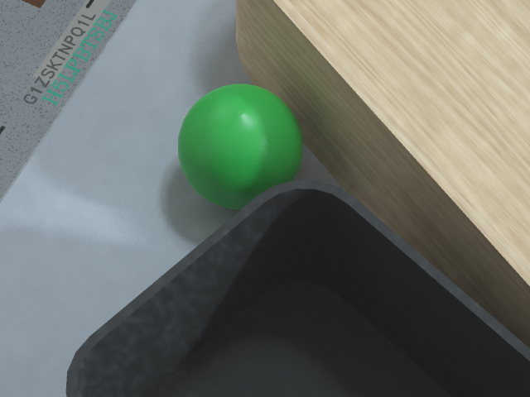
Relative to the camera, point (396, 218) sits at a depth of 827 millimeters.
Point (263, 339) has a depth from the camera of 820 millimeters.
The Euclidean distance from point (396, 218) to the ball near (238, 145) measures 78 millimeters.
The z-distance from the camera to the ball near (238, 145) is 812 millimeters.
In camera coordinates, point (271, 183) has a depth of 823 millimeters.
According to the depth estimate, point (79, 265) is 842 millimeters from the camera.
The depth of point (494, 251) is 755 millimeters.
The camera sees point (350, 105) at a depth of 803 millimeters.
